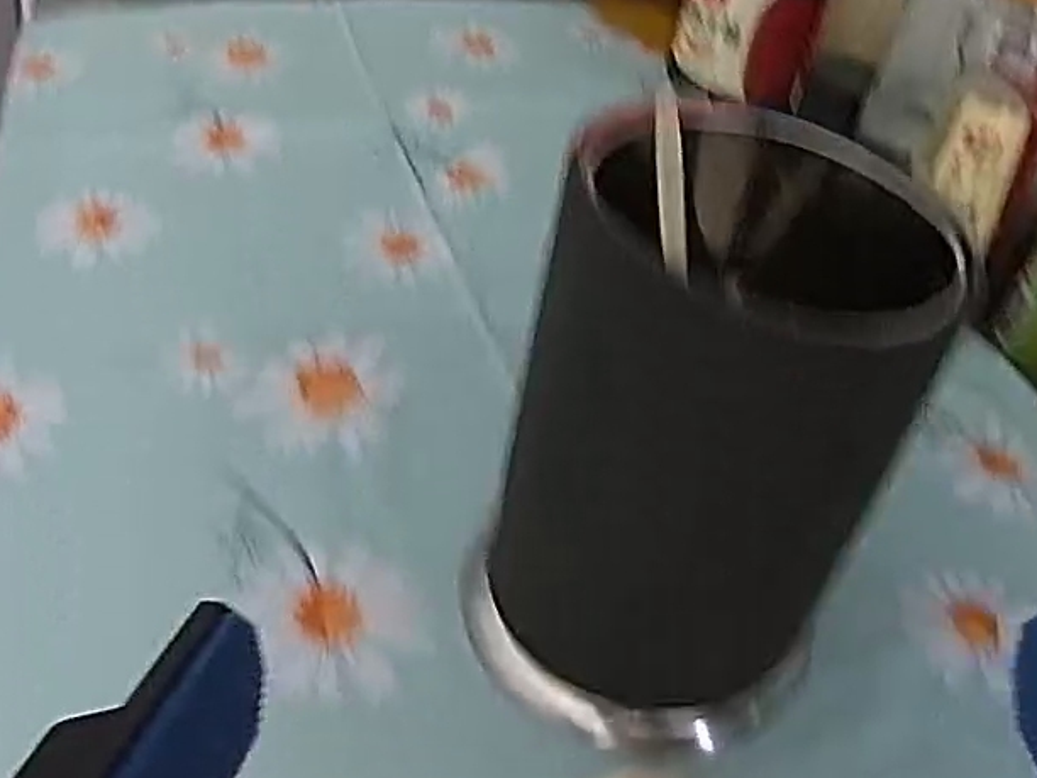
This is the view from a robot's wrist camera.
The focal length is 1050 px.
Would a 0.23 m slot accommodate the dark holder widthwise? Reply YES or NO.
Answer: YES
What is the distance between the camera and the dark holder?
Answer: 0.233 m
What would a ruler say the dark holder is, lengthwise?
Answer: 0.189 m
